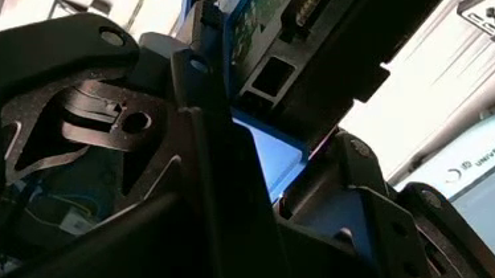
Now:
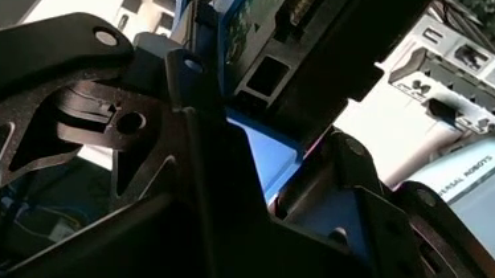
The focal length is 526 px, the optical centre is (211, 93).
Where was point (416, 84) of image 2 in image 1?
[490, 11]
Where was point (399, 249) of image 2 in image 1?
on the gripper
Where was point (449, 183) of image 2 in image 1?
out of view
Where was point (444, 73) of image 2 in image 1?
out of view
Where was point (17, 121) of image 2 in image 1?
on the gripper
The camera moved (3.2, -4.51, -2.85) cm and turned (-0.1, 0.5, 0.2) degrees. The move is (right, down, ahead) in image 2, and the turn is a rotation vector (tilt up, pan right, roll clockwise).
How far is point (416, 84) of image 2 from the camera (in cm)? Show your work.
Match in image 1: (490, 11)
Lens distortion: small
Corrected for the turn = (490, 11) rotated by (0.1, -0.5, -0.2) degrees = (484, 9)
Disparity in y = 9 - 84 = -75 px
Pixels from centre = 9 - 93 = -84 px
Depth = (focal length * move down - pixels from centre * move ahead) / disparity = (526 * (-4.51) - (-84) * (-2.85)) / (-75) = (-2372.26 - 239.4) / (-75) = -2611.66 / (-75) = 34.8 cm
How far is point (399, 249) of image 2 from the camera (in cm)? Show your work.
Match in image 1: it moves with the camera, so can't triangulate
Estimated depth ~ 9.3 cm
